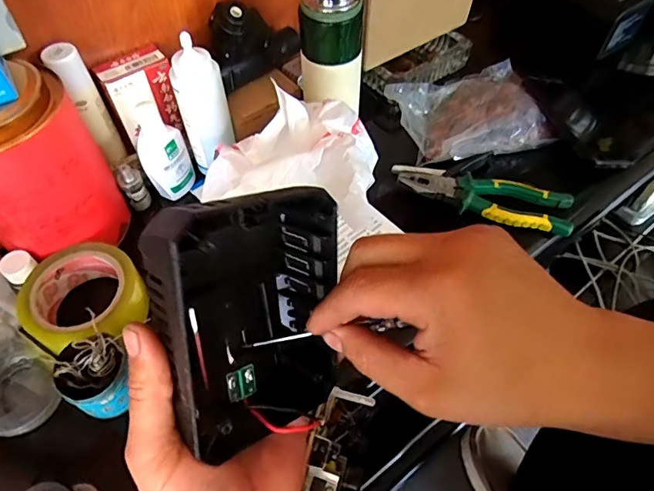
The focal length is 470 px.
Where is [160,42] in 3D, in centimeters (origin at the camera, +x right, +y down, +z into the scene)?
(-18.8, -22.9, 53.4)

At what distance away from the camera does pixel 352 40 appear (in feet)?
1.563

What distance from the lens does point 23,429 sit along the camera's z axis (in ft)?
1.333

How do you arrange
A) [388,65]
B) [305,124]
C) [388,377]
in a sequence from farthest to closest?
1. [388,65]
2. [305,124]
3. [388,377]

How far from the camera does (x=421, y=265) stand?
20.7 cm

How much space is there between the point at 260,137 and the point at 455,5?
35.7cm

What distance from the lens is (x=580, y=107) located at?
0.803m

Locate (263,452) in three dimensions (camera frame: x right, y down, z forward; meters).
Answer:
(-0.035, 0.116, 0.265)

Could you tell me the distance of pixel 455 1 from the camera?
2.022 ft

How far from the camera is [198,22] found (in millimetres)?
555

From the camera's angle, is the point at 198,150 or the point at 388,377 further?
the point at 198,150

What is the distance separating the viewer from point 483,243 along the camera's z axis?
208mm

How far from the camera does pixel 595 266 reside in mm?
851

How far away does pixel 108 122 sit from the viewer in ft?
1.696

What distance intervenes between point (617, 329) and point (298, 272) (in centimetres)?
16.3

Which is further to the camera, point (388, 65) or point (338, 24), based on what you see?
point (388, 65)

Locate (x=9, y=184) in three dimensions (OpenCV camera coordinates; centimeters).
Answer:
(-26.4, -5.1, 39.5)

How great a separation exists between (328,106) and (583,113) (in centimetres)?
55.5

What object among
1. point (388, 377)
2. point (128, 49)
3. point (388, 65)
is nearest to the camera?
point (388, 377)

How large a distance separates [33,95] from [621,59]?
820mm

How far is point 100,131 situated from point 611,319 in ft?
1.634

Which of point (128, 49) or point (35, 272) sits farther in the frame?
point (128, 49)

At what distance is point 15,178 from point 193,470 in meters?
0.305
